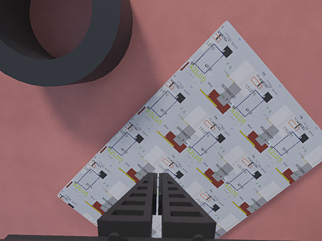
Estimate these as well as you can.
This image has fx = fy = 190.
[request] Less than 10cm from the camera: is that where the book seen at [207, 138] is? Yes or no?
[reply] no
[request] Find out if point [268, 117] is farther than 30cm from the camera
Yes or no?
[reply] no
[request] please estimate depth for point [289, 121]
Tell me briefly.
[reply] 18.0cm, roughly.
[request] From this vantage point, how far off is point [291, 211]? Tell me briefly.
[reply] It's roughly 21.8cm from the lens.
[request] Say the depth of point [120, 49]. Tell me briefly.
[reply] That's 15.7cm.
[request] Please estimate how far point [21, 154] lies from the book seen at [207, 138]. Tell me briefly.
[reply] Somewhere around 20.3cm.
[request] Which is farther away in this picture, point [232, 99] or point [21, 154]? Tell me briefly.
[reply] Point [21, 154] is deeper.
